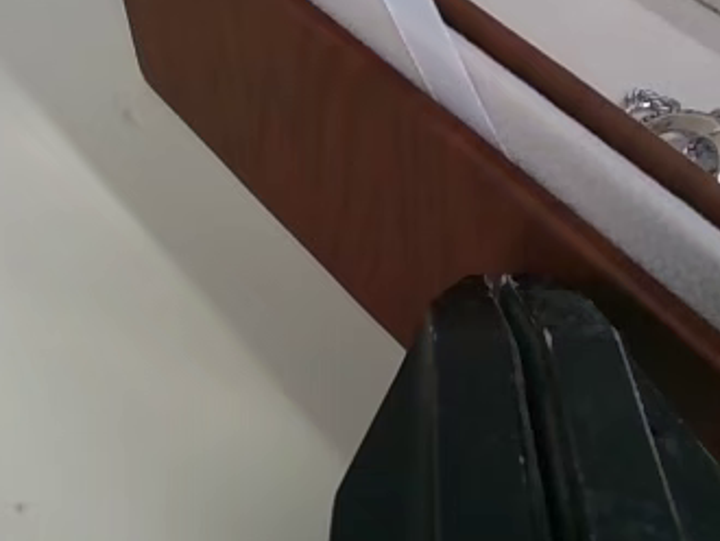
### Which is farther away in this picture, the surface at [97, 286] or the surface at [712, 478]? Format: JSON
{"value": "surface at [97, 286]"}

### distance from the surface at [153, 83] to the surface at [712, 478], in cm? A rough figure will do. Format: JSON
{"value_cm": 13}

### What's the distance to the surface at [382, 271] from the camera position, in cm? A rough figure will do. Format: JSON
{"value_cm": 12}

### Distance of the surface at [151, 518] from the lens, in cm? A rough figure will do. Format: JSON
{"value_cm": 13}

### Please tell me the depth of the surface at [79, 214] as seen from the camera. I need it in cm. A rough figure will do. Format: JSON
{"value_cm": 16}

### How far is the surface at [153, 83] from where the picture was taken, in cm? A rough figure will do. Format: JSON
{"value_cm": 17}

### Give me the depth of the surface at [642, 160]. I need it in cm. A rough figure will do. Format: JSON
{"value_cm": 9}

